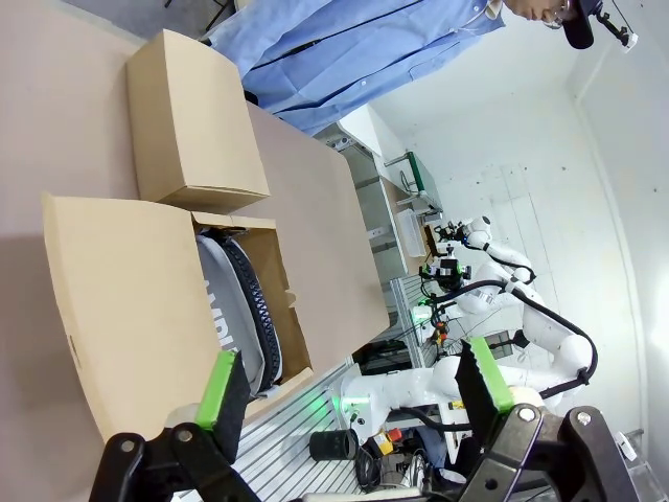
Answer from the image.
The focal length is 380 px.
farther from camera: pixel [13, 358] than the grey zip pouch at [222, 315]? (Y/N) N.
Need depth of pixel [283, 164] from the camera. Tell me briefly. 83.5cm.
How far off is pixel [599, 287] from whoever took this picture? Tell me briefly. Roughly 278.8cm.
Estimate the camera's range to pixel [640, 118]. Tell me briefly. The camera is 209.9cm from pixel [640, 118].
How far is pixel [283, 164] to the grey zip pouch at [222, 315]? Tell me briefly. Looks like 49.1cm.
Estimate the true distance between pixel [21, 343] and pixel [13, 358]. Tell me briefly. Somewhere around 1.7cm.
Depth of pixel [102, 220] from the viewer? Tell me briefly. About 28.1cm.
